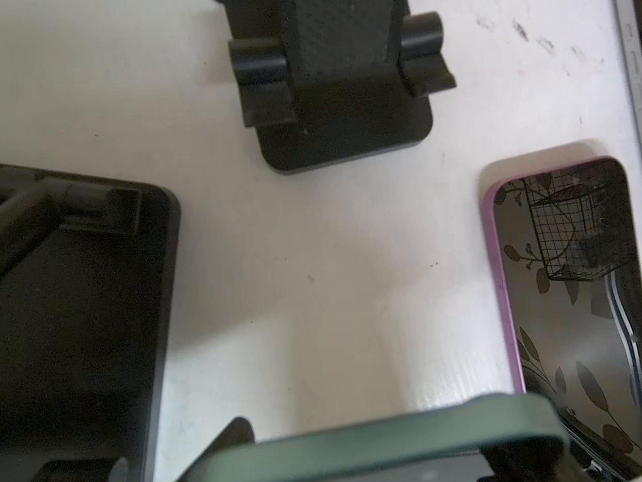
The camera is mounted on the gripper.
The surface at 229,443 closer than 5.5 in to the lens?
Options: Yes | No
Yes

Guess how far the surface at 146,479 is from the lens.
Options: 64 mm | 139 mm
139 mm

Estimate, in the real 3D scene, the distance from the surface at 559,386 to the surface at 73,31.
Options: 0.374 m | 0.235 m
0.235 m

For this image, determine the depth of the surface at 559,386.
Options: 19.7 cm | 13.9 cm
13.9 cm

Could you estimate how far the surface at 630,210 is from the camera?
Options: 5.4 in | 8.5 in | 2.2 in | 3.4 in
5.4 in

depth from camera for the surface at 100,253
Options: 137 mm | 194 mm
137 mm

